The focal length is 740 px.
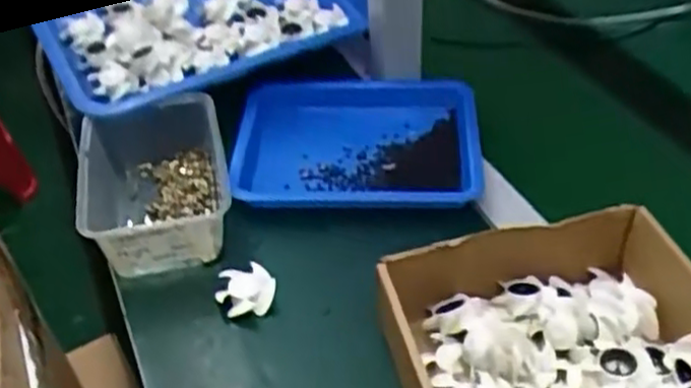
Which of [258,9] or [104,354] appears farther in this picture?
[104,354]

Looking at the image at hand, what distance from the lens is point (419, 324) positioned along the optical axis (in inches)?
20.45

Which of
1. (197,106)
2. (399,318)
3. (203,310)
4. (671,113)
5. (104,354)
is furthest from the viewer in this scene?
(104,354)

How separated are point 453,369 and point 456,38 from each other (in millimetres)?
409

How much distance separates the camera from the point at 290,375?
51.5cm

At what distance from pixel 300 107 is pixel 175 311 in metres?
0.238

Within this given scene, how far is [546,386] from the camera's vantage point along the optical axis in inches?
19.13

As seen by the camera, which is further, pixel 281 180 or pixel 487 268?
pixel 281 180

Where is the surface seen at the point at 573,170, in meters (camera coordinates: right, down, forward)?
(0.332, -0.035, 1.078)

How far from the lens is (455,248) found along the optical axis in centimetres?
49.1

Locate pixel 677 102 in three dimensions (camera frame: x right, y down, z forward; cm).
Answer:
(30.7, -8.5, 68.6)

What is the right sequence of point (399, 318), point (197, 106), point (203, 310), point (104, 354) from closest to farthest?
point (399, 318), point (203, 310), point (197, 106), point (104, 354)

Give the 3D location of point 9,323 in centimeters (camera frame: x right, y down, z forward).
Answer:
(-23.9, 9.2, 52.8)

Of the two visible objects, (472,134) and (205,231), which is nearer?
(205,231)

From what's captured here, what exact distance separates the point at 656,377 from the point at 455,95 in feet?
1.016

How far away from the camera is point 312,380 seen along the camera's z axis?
1.674ft

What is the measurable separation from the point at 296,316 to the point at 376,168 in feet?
0.548

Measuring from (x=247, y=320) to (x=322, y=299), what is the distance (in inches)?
2.27

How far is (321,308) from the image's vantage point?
1.801 feet

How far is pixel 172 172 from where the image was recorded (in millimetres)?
664

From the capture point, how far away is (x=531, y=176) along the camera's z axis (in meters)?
1.117

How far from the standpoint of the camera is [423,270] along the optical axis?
1.667 feet

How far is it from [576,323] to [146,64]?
0.440 metres
